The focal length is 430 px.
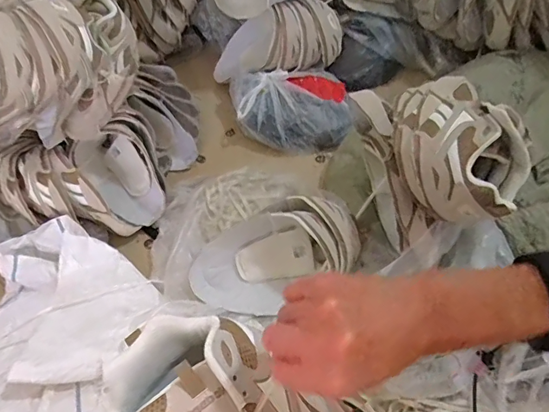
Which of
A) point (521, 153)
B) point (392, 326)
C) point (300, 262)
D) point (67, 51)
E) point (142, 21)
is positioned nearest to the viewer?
point (392, 326)

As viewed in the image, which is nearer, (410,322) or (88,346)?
(410,322)

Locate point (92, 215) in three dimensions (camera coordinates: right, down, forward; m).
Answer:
(-0.339, 0.018, 0.809)

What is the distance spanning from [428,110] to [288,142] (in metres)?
0.360

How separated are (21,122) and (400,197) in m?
0.606

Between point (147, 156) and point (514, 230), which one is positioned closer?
point (514, 230)

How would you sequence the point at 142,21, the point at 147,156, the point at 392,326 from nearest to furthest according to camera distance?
the point at 392,326
the point at 147,156
the point at 142,21

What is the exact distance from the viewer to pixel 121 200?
0.885 m

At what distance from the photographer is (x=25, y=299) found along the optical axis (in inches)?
30.50

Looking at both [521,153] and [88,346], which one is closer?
[521,153]

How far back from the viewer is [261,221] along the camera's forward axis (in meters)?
0.728

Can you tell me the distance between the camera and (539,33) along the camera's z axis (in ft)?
2.827

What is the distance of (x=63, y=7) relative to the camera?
0.656 meters

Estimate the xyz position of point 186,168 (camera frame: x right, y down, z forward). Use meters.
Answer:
(-0.195, -0.082, 0.960)

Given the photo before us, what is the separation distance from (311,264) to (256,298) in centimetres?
11.3

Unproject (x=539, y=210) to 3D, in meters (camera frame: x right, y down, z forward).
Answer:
(0.421, 0.007, 0.687)

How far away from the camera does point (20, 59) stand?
2.058 feet

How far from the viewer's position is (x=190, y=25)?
3.724 feet

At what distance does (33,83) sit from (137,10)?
0.483 meters

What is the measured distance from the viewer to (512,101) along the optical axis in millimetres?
823

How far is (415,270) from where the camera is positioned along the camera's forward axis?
2.165 feet

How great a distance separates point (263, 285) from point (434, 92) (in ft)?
1.391

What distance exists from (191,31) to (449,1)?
0.628 meters
